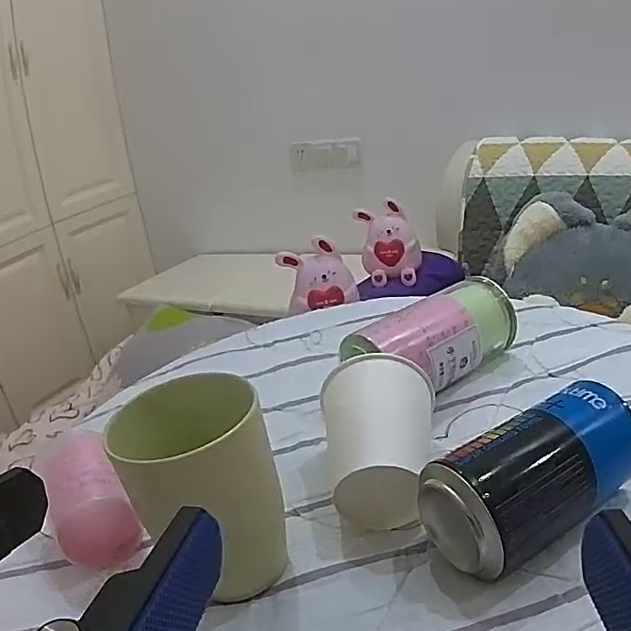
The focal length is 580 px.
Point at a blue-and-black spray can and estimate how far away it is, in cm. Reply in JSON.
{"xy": [528, 476], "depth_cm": 25.3}
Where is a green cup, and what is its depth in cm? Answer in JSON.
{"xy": [203, 486], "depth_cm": 23.2}
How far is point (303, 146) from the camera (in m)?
1.51
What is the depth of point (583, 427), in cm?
27.3
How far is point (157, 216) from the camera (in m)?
1.95
